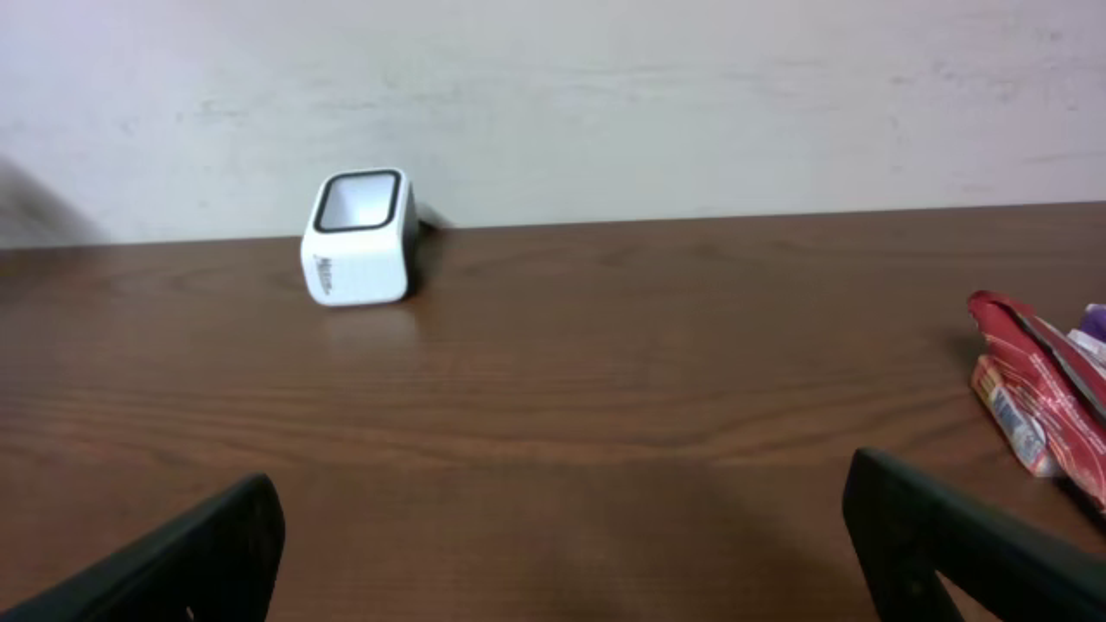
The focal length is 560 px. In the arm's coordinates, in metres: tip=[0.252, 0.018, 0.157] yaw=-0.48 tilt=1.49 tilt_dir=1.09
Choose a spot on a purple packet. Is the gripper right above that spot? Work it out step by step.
Purple packet: pixel (1093, 325)
Going straight down, the gripper lands: below the picture
Gap right in the picture ≈ 0.311 m
Gap up in the picture ≈ 0.215 m
Picture right, in the arm's axes = (cos(yaw), sin(yaw)) = (cos(-0.48), sin(-0.48)) = (0.887, -0.462)
Picture up, in the arm's axes = (-sin(yaw), cos(yaw)) = (0.462, 0.887)
Move = gap right * picture right + gap up * picture up = 0.311 * (0.887, -0.462) + 0.215 * (0.462, 0.887) = (0.375, 0.047) m
Goal = tip + move = (0.252, 0.018) + (0.375, 0.047) = (0.627, 0.065) m
Length of the move = sqrt(0.375^2 + 0.047^2) = 0.378 m
Lined up (within 0.02 m)? 0.378 >= 0.02, so no
